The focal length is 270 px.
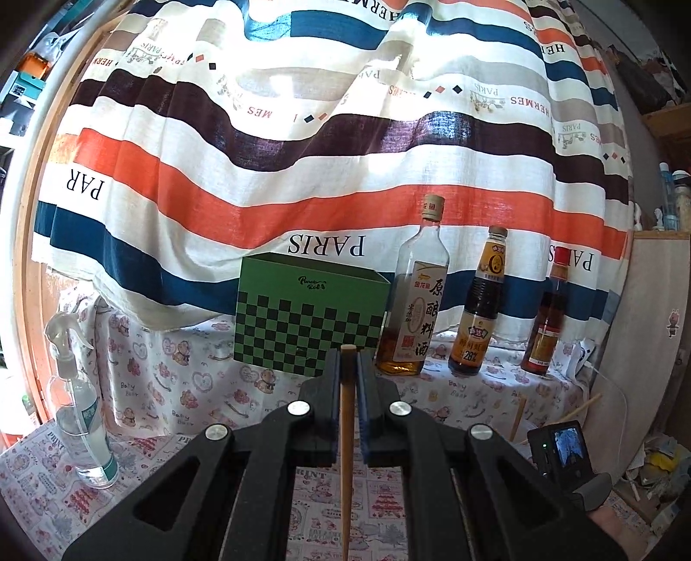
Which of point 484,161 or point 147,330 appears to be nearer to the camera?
point 147,330

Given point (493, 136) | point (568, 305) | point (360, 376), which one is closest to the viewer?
point (360, 376)

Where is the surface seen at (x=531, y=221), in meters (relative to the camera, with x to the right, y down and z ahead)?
(0.302, -0.108, 0.340)

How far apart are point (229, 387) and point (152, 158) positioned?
36.8cm

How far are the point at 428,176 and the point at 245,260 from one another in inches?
11.51

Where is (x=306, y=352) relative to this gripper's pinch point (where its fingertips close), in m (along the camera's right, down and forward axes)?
(-0.045, 0.043, 0.181)

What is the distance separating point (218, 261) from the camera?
36.0 cm

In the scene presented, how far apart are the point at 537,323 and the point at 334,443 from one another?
1.717 ft

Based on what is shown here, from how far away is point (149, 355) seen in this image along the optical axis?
12.91 inches

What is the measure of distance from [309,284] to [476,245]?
0.961ft

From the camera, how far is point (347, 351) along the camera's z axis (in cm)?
11.9

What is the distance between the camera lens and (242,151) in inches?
14.62

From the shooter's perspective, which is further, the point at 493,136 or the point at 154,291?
the point at 493,136

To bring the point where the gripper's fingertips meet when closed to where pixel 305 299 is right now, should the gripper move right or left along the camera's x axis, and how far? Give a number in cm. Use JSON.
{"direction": "left", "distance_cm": 4.3}

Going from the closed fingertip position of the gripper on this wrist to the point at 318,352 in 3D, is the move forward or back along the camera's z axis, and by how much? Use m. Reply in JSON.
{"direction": "forward", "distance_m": 0.182}

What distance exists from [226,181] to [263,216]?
0.313ft

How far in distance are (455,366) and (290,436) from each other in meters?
0.400

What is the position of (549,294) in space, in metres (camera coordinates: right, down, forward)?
(0.403, 0.012, 0.406)

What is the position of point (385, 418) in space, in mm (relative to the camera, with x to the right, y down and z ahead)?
(13, 42, 77)

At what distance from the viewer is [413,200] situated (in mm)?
378

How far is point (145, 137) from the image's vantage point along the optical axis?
10.99 inches

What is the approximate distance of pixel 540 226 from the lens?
0.336 m

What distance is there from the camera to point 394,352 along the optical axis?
353 millimetres

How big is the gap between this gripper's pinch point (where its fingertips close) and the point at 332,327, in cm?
17.7

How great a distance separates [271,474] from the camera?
0.166ft

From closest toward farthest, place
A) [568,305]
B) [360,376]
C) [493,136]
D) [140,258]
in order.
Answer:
[360,376] → [140,258] → [493,136] → [568,305]

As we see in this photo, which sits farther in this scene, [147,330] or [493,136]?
[493,136]
